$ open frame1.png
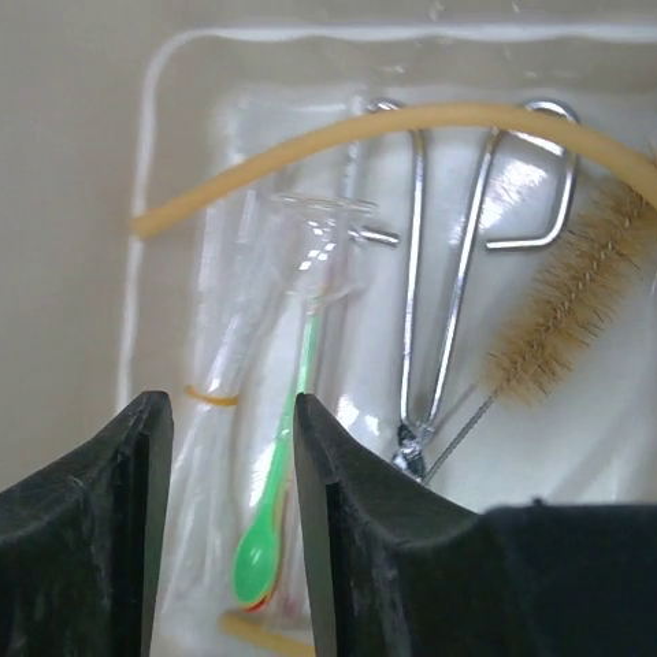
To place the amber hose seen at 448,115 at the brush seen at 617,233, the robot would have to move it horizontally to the right in the image.
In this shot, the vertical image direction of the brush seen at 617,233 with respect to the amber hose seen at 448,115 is down.
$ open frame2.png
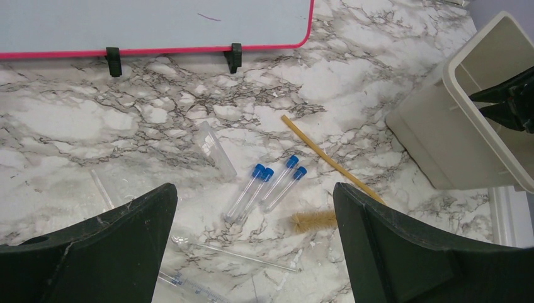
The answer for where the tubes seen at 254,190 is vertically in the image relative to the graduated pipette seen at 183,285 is up.
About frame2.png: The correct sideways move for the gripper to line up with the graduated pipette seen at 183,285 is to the left.
